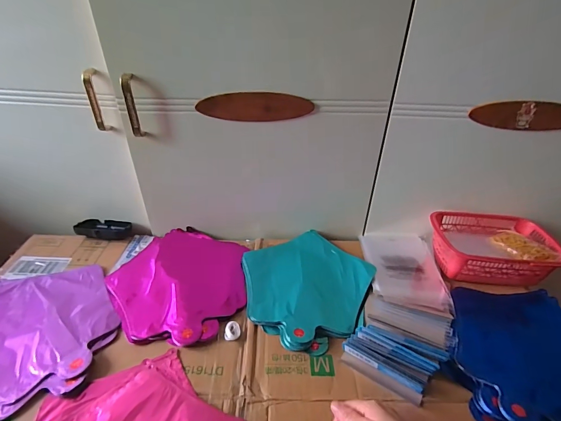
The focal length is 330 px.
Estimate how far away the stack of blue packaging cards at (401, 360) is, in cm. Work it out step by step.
Endpoints: (343, 342), (425, 390)
True span: about 13.5 cm
Span in the image = sqrt((425 - 343)^2 + (390 - 342)^2) = 95 px
Depth = focal length * true span / span in the image = 330 * 13.5 / 95 = 46.9 cm
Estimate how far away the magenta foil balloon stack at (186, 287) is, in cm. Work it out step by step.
Endpoints: (107, 287), (246, 287)
True span: about 24.6 cm
Span in the image = 246 - 107 = 139 px
Depth = focal length * true span / span in the image = 330 * 24.6 / 139 = 58.4 cm
